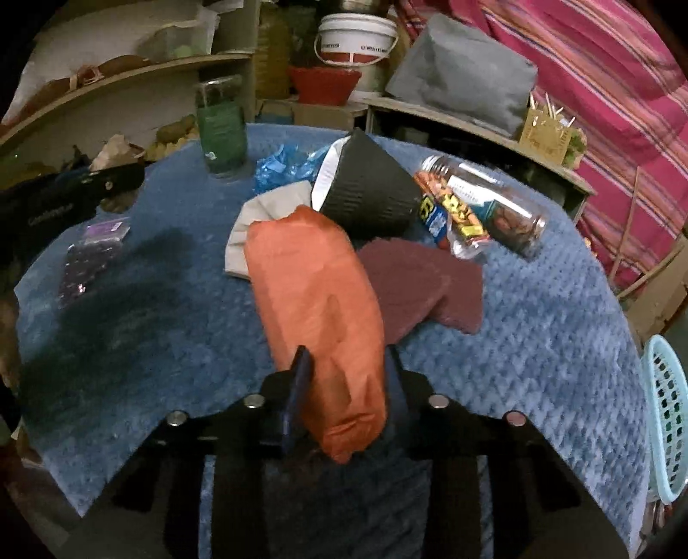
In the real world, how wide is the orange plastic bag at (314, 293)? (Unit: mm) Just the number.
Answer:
54
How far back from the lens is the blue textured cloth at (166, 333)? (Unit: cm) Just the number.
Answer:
13.2
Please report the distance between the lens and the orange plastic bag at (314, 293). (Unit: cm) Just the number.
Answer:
12.7
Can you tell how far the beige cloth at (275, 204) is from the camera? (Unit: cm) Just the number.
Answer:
18.7
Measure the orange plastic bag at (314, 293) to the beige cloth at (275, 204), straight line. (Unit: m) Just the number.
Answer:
0.095
